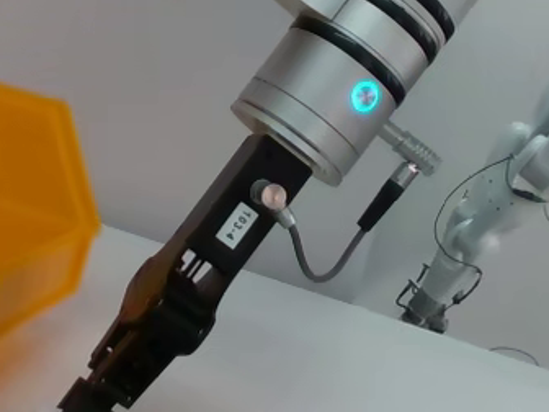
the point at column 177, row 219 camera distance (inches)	32
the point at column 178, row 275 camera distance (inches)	16
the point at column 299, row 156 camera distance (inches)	16
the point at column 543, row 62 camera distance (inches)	95
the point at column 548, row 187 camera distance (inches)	73
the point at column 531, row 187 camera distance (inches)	73
